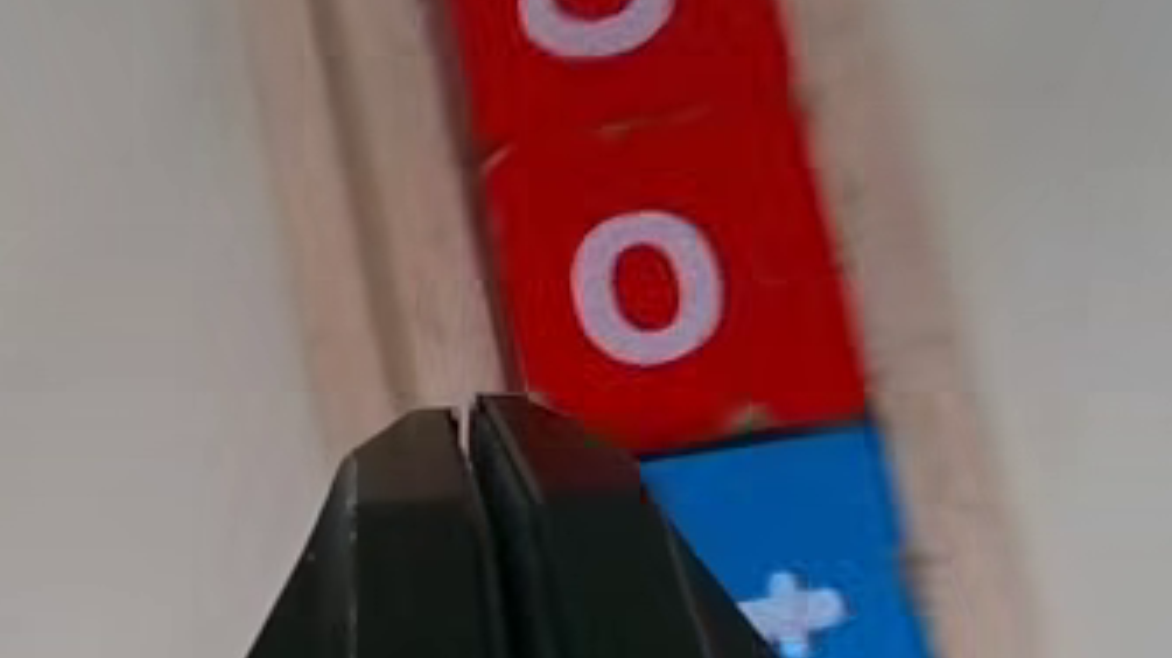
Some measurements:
Query: How much jaw opening does the red block at (676, 302) require in m? A rough figure will do. Digits only.
Result: 0.03
Query: Guess how far the red block at (676, 302) is from the lens. Measure in m. A rough figure will do. Digits only.
Result: 0.12
